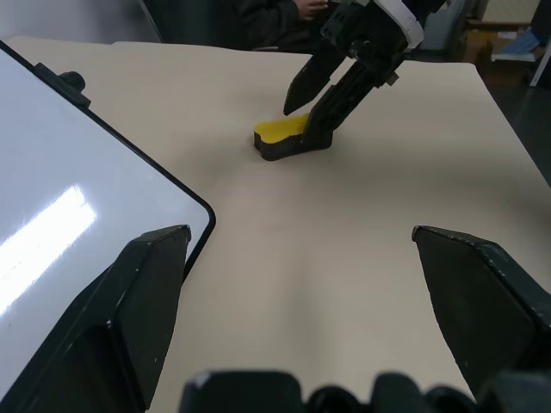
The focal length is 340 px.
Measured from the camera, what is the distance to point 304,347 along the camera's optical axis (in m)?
0.187

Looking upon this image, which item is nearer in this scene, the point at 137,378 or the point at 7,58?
the point at 137,378

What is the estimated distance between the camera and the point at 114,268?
0.068 metres

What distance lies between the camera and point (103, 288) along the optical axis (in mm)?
63

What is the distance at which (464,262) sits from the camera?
3.04 inches

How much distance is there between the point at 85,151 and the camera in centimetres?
20.6

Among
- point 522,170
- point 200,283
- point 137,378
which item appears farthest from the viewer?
point 522,170

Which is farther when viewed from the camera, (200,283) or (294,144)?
(294,144)

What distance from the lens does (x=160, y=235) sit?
85 mm

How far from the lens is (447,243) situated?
8.4 cm

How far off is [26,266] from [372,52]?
0.855 feet

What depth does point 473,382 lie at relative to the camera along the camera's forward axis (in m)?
0.071

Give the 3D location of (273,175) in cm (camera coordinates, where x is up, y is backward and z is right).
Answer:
(3.1, -31.8, -0.2)

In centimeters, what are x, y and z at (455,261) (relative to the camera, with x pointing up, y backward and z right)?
(-1.3, -8.0, 4.3)

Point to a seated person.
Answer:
[275, 17]

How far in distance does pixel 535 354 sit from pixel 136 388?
73mm

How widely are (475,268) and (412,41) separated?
0.226 meters

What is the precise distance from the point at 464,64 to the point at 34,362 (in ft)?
2.109
